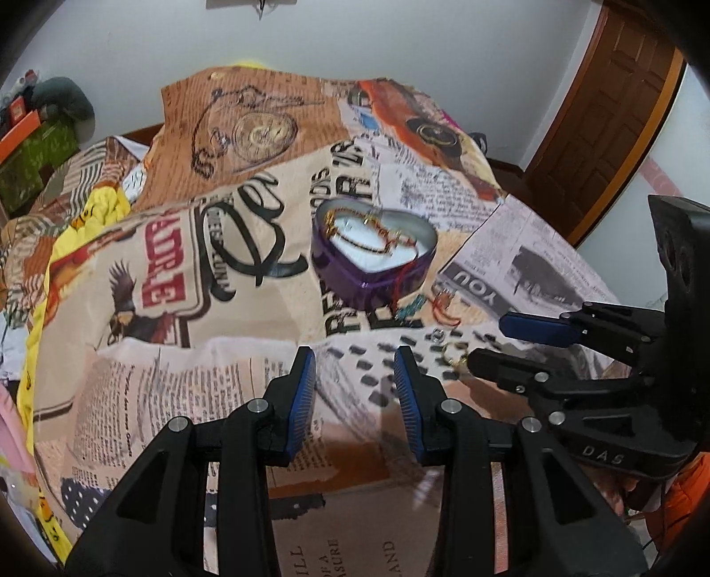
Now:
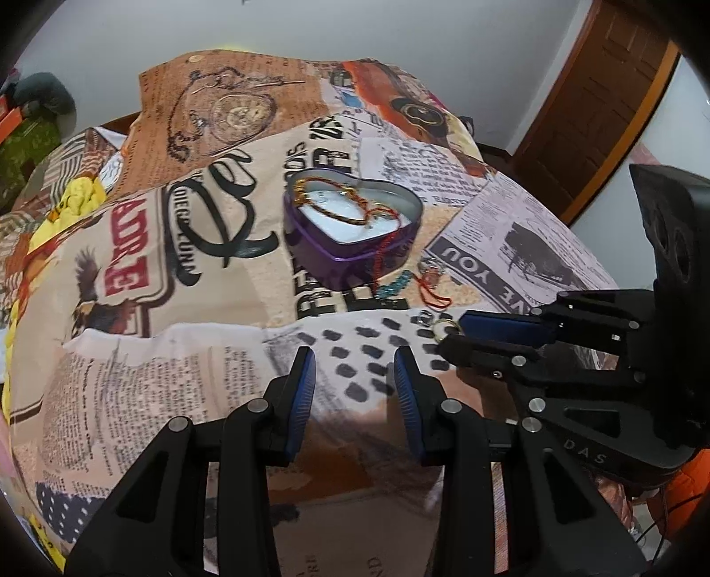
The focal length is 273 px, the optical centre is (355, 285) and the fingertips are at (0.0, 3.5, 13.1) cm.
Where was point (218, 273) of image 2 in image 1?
[252, 291]
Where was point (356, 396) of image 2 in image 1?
[378, 401]
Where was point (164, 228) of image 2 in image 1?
[199, 247]
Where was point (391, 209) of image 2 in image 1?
[409, 238]
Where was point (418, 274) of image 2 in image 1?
[432, 297]
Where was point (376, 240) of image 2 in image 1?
[397, 268]
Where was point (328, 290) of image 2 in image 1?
[354, 310]
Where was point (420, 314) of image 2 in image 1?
[433, 332]
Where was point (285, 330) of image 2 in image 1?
[316, 346]
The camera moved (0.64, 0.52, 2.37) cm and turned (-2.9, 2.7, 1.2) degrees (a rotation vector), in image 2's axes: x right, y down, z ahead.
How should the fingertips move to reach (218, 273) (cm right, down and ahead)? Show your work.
Match in image 1: (252, 291)
Lens distortion: too large to triangulate
Estimated depth ≈ 17.8 cm
Right of the camera ≈ -9.8 cm
Down from the camera ≈ -0.9 cm
From the fingertips = (right, down, depth) − fingertips = (-9.8, -0.9, 17.8) − (0.0, 3.5, 13.1) = (-9.8, -4.4, 4.7) cm
Between the fingers? no
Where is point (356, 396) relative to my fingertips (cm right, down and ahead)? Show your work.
Match in image 1: (378, 401)
Lens distortion: too large to triangulate
Estimated depth ≈ 11.8 cm
Right of the camera ≈ 0.1 cm
Down from the camera ≈ 5.0 cm
From the fingertips = (right, down, depth) − fingertips = (0.1, 5.0, 11.8) − (0.0, 3.5, 13.1) = (0.1, 1.5, -1.3) cm
Between the fingers? maybe
